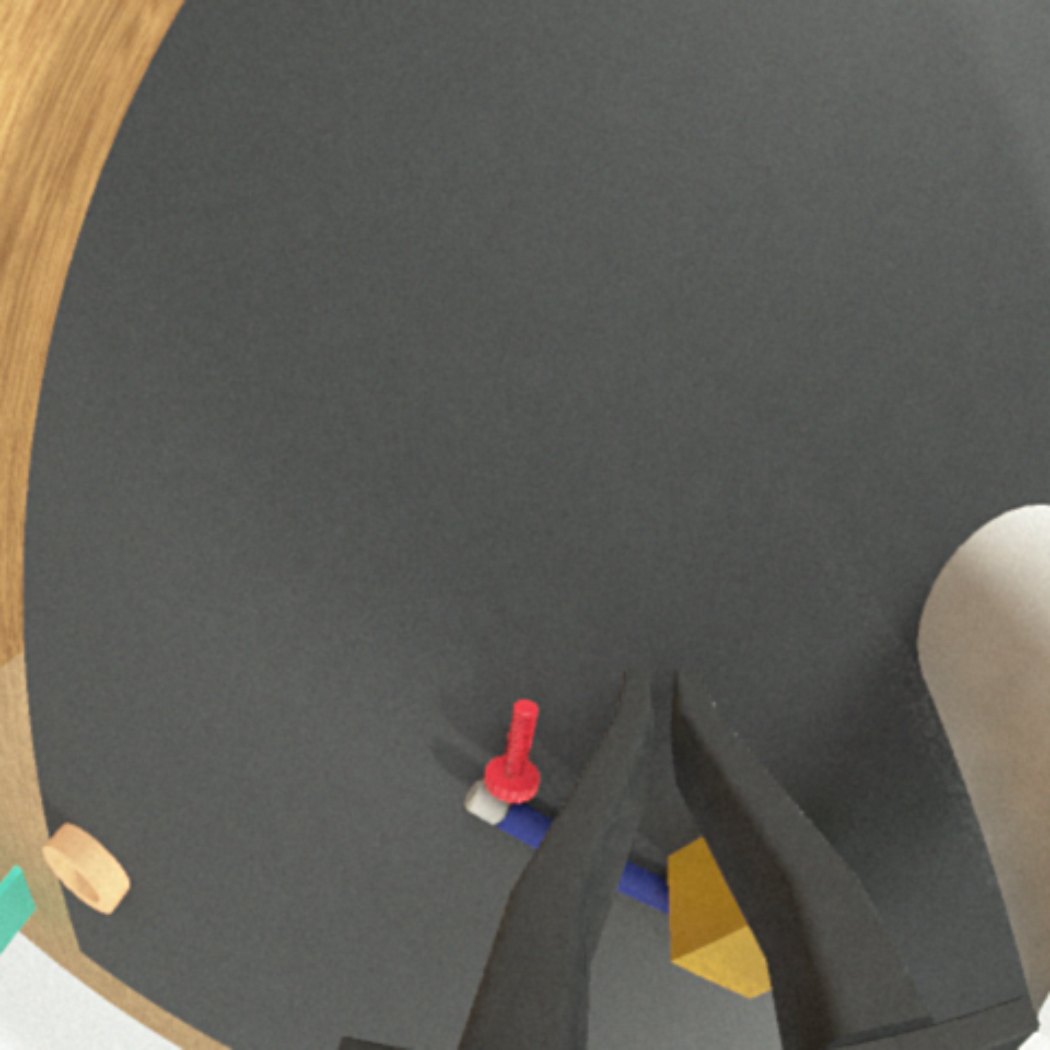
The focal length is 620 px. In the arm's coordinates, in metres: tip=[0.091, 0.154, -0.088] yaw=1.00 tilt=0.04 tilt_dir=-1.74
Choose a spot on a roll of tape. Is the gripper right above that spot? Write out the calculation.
Roll of tape: at (90, 865)
Where the gripper would land: (659, 685)
Offset right in the picture ≈ -0.269 m
Offset up in the picture ≈ -0.131 m
Picture right, in the arm's axes = (cos(yaw), sin(yaw)) = (cos(1.00), sin(1.00)) = (0.540, 0.841)
Picture up, in the arm's axes = (-sin(yaw), cos(yaw)) = (-0.841, 0.540)
Move = offset right × picture right + offset up × picture up = -0.269 × (0.540, 0.841) + (-0.131) × (-0.841, 0.540) = (-0.035, -0.297) m
Target = tip + move = (0.091, 0.154) + (-0.035, -0.297) = (0.056, -0.143) m
Length of the move = √((-0.035)² + (-0.297)²) = 0.299 m
Lined up (within 0.02 m)? 0.299 ≥ 0.02, so no
